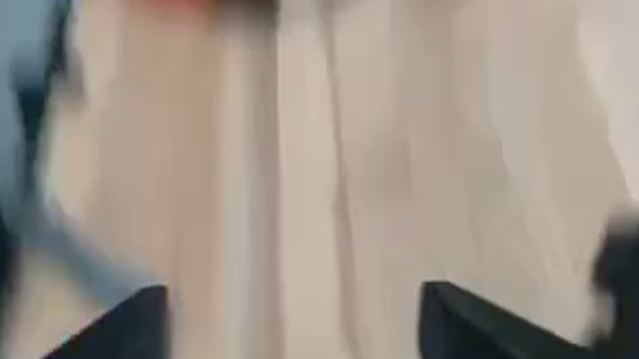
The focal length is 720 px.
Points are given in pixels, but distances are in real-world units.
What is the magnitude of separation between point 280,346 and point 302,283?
47mm

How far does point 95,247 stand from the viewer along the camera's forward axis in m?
0.489

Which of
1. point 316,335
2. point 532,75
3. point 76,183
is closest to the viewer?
point 316,335

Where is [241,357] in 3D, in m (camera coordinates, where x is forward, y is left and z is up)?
(0.444, 0.050, -0.112)

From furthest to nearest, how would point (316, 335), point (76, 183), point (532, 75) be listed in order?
1. point (532, 75)
2. point (76, 183)
3. point (316, 335)

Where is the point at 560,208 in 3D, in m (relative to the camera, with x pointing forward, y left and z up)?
(0.508, -0.161, -0.020)

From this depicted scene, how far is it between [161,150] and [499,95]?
0.854ft

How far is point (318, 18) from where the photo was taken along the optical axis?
615mm

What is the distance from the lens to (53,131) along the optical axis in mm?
550

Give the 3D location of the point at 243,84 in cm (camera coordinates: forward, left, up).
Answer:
(57.5, 6.3, 7.6)

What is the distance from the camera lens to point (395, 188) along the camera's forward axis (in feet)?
1.695

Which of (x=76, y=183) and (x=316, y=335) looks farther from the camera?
(x=76, y=183)

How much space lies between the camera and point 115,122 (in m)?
0.554

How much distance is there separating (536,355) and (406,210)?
1.400 feet

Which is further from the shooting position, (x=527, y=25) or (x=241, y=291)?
(x=527, y=25)

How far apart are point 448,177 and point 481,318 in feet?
1.429

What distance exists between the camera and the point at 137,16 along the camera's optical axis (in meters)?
0.623

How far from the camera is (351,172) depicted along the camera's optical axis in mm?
524

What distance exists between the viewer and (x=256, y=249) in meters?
0.489

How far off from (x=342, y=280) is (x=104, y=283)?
15.9 centimetres

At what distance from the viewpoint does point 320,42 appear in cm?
60.0

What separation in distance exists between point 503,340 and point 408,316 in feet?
1.260

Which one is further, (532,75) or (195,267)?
(532,75)
